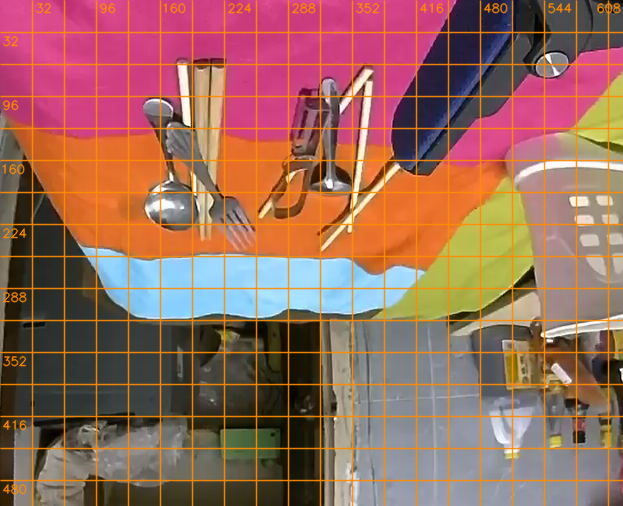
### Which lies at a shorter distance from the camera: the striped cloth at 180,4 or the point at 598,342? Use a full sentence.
Comparing how far the striped cloth at 180,4 and the point at 598,342 are from the camera, the nearer is the striped cloth at 180,4.

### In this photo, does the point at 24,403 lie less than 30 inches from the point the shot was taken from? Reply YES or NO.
NO.

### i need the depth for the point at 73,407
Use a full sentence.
The estimated depth of the point at 73,407 from the camera is 45.5 inches.

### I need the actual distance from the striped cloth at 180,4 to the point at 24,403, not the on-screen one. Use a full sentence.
The distance of the striped cloth at 180,4 from the point at 24,403 is about 51.0 inches.

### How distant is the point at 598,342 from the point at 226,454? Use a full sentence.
The actual distance between the point at 226,454 and the point at 598,342 is close to 60.4 inches.

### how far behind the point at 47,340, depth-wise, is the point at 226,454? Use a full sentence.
Compared with the point at 47,340, the point at 226,454 is farther from the lens by 27.6 inches.

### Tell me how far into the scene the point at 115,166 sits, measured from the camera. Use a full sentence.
In this image, the depth of the point at 115,166 is roughly 12.5 inches.

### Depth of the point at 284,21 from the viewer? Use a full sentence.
The z-distance from the camera to the point at 284,21 is 8.6 inches.

